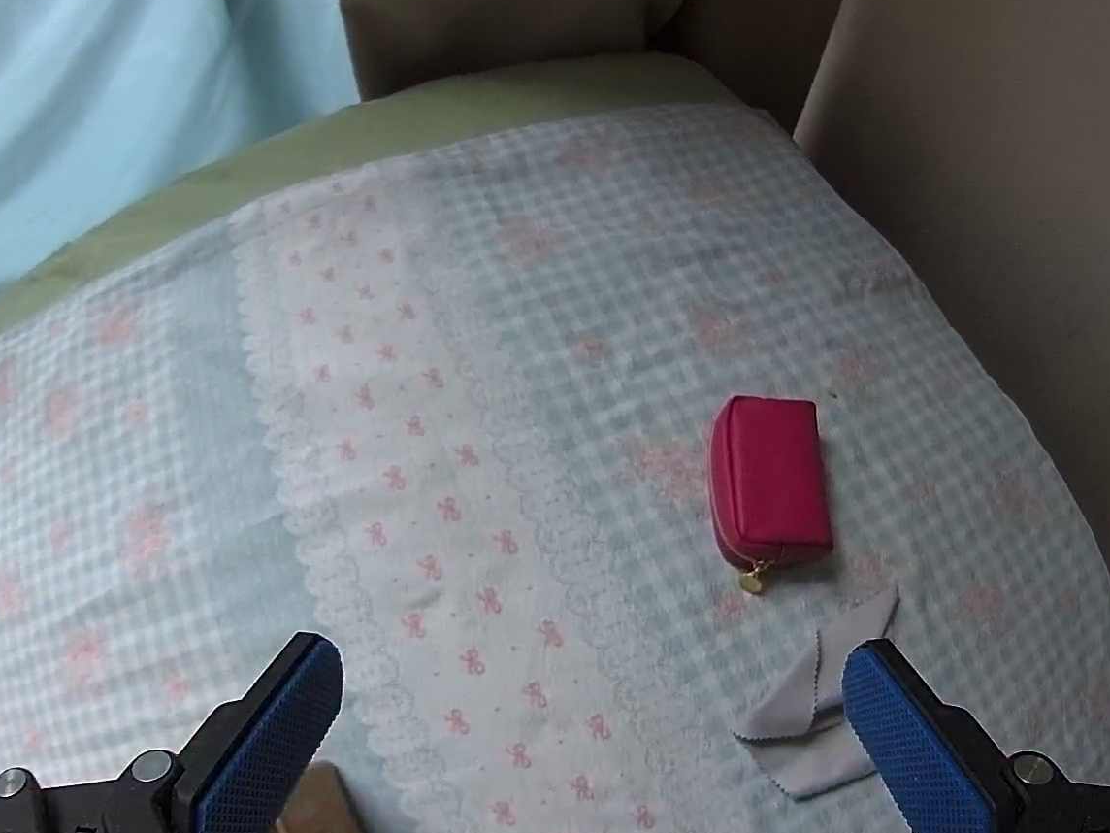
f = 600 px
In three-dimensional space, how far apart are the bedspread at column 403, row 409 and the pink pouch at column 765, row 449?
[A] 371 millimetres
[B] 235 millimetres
[B]

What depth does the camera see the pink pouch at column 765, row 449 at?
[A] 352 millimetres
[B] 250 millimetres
[A]

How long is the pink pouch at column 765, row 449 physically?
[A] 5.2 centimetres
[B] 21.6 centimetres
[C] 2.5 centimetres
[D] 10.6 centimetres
[D]

